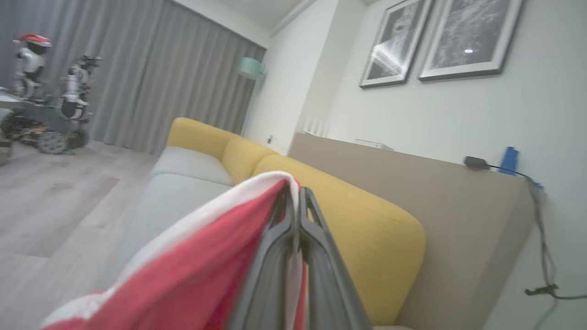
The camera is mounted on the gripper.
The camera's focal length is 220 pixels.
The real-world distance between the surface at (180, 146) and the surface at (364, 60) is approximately 2.1 meters.
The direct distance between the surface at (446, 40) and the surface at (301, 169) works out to 1.0 meters.
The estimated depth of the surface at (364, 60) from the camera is 1.8 meters.
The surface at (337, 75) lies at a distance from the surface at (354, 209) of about 1.6 meters.
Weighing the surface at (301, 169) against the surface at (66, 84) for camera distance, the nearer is the surface at (301, 169).
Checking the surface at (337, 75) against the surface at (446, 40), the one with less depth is the surface at (446, 40).
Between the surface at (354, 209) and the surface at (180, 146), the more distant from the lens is the surface at (180, 146).
